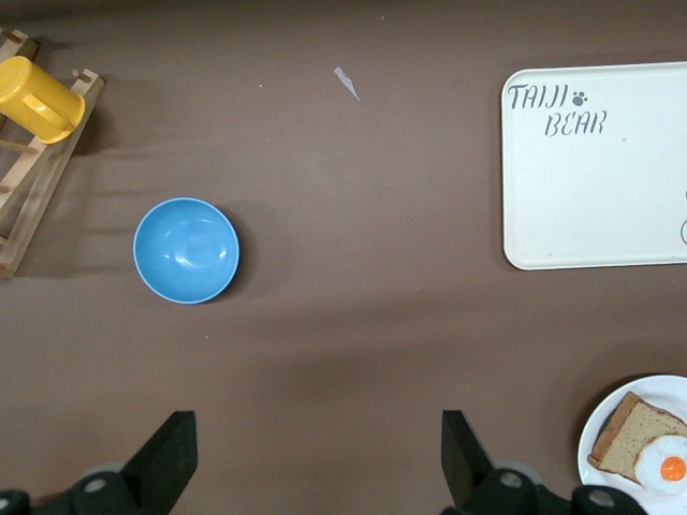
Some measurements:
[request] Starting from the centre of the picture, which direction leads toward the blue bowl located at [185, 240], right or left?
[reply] Left.
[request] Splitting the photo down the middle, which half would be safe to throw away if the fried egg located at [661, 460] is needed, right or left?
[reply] Left.
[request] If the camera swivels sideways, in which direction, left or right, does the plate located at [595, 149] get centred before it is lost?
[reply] Right.
